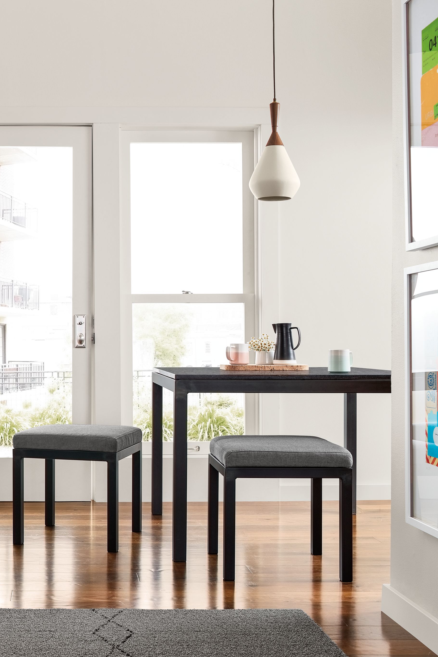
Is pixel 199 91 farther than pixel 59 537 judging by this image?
Yes

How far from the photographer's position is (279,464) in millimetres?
2292

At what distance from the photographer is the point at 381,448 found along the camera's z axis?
3.78 metres

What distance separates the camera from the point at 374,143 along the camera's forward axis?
3828 millimetres

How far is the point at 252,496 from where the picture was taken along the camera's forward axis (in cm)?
371

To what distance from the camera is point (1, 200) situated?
12.4 feet

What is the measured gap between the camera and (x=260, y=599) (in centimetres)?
214

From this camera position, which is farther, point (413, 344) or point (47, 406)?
point (47, 406)

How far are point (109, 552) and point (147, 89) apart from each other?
8.55 feet

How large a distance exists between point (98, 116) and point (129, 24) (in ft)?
1.88

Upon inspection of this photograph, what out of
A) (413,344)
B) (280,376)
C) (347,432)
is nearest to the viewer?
(413,344)

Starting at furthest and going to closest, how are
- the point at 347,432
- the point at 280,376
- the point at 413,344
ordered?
the point at 347,432 > the point at 280,376 > the point at 413,344

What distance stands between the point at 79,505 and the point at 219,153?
2.26m

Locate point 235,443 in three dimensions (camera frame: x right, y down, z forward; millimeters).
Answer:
(64, 443, 2415)

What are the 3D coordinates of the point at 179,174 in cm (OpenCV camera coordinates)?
(-24, -94, 385)

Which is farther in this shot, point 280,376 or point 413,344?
point 280,376

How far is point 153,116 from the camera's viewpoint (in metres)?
3.73

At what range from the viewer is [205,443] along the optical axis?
3.78 m

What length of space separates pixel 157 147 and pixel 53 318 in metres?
1.21

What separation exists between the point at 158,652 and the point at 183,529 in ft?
2.71

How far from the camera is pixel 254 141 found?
3.84m

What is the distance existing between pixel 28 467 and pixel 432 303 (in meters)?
2.69

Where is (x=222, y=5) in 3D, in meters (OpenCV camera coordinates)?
(0.02, -1.91, 3.76)
